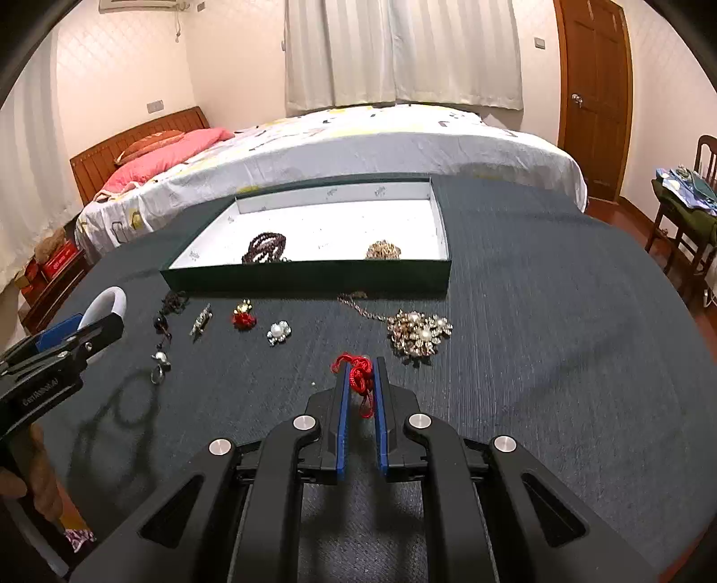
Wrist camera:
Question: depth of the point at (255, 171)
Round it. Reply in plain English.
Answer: 61 centimeters, roughly.

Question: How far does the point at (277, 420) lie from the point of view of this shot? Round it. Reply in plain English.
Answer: It's 16 centimeters away.

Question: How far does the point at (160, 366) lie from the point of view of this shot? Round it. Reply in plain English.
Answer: Roughly 20 centimeters.

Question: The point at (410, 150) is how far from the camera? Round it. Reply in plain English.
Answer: About 53 centimeters from the camera.

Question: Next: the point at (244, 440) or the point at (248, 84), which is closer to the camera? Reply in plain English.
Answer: It looks like the point at (244, 440) is nearer.

